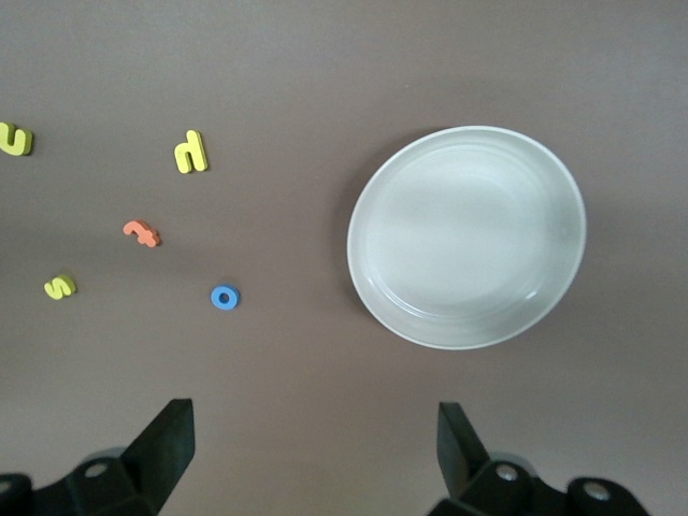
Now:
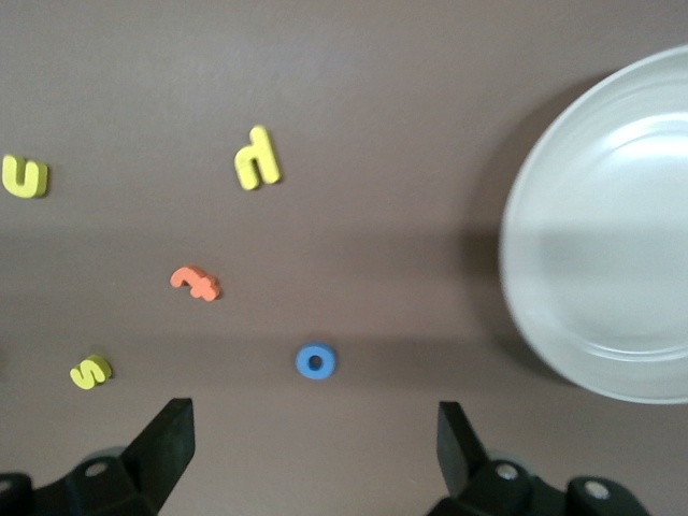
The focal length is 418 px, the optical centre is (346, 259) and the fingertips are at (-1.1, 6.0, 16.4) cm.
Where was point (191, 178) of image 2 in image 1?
[142, 159]
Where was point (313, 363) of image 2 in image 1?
[222, 298]
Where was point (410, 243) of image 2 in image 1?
[295, 223]
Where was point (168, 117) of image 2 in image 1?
[127, 112]
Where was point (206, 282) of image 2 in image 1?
[150, 233]
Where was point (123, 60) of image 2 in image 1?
[95, 64]
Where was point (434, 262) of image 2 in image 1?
[311, 238]
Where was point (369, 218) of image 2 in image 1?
[268, 203]
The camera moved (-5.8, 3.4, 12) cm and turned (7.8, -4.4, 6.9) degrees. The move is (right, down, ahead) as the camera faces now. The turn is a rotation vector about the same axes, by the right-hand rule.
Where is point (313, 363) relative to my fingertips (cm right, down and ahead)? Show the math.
Same point in image 1: (222, 298)
Lens distortion: small
Corrected for the turn = (222, 298) rotated by (-7.8, 4.4, -6.9) degrees = (263, 368)
Shift in x = 263 - 313 = -50 px
Pixels from centre = 263 - 346 = -83 px
Depth = (focal length * move right - pixels from centre * move ahead) / shift = (418 * (-5.8) - (-83) * 12) / (-50) = (-2424.4 - (-996)) / (-50) = -1428.4 / (-50) = 28.6 cm
Right of the camera = (x - centre x) * depth / focal length = (313 - 346) * 28.6 / 418 = -2.3 cm
Down from the camera = (y - centre y) * depth / focal length = (363 - 259) * 28.6 / 418 = 7.1 cm
Offset = (right, down, depth) - fingertips = (-2.3, 7.1, 28.6) - (-1.1, 6.0, 16.4) = (-1.2, 1.1, 12.2) cm
Is that point where the fingertips would close? no
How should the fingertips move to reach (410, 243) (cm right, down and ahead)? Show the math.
Same point in image 1: (295, 223)
Lens distortion: small
Corrected for the turn = (295, 223) rotated by (-7.8, 4.4, -6.9) degrees = (327, 284)
Shift in x = 327 - 410 = -83 px
Pixels from centre = 327 - 346 = -19 px
Depth = (focal length * move right - pixels from centre * move ahead) / shift = (418 * (-5.8) - (-19) * 12) / (-83) = (-2424.4 - (-228)) / (-83) = -2196.4 / (-83) = 26.5 cm
Right of the camera = (x - centre x) * depth / focal length = (410 - 346) * 26.5 / 418 = 4.1 cm
Down from the camera = (y - centre y) * depth / focal length = (243 - 259) * 26.5 / 418 = -1.0 cm
Offset = (right, down, depth) - fingertips = (4.1, -1.0, 26.5) - (-1.1, 6.0, 16.4) = (5.2, -7.0, 10.1) cm
Is that point where the fingertips would close? no
